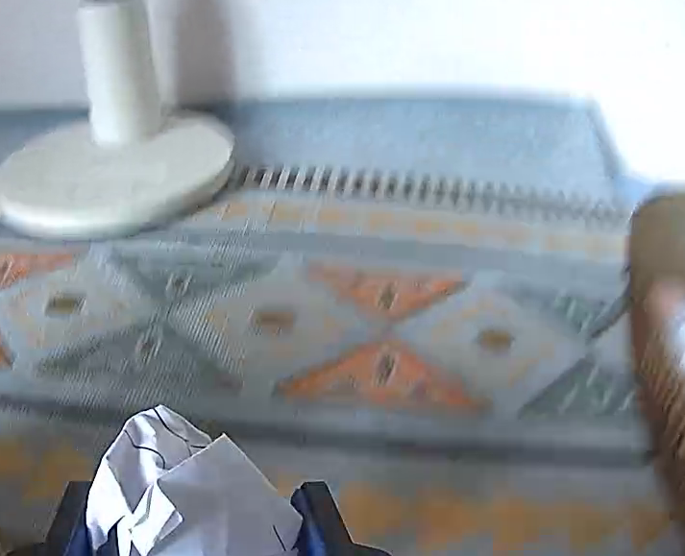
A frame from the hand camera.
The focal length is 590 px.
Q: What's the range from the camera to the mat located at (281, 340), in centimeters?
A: ~23.6 centimeters
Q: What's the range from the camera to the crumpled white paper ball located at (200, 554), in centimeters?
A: ~8.8 centimeters
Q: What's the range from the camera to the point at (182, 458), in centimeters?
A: ~10.3 centimeters
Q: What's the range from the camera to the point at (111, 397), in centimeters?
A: ~20.3 centimeters
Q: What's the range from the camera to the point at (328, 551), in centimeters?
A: ~9.1 centimeters
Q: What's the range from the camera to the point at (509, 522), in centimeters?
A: ~17.5 centimeters
